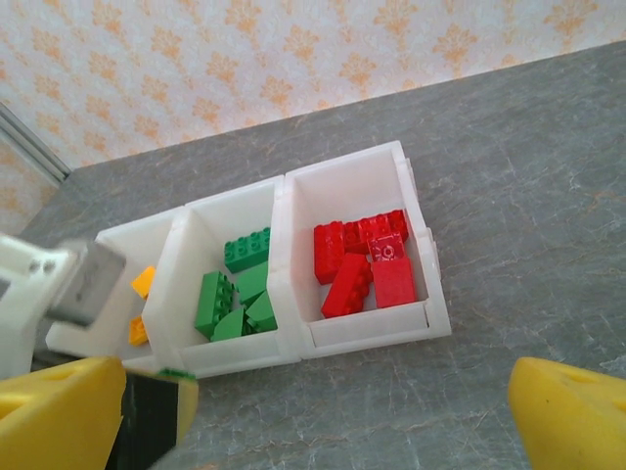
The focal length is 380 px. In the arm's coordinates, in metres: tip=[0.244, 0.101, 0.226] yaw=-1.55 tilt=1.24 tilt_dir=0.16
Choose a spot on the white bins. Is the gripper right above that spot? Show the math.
White bins: pixel (285, 189)
Where the gripper would land: below the image
Gap right in the image ≈ -0.086 m
Gap up in the image ≈ 0.253 m
Image right, in the arm's axes = (cos(yaw), sin(yaw)) = (cos(-1.55), sin(-1.55)) = (0.021, -1.000)
Image up, in the arm's axes = (-sin(yaw), cos(yaw)) = (1.000, 0.021)
Move = gap right × image right + gap up × image up = -0.086 × (0.021, -1.000) + 0.253 × (1.000, 0.021) = (0.251, 0.091) m
Target = tip + move = (0.244, 0.101) + (0.251, 0.091) = (0.495, 0.192) m
Length of the move = √(0.251² + 0.091²) = 0.267 m
Lined up (within 0.02 m)? 0.267 ≥ 0.02, so no
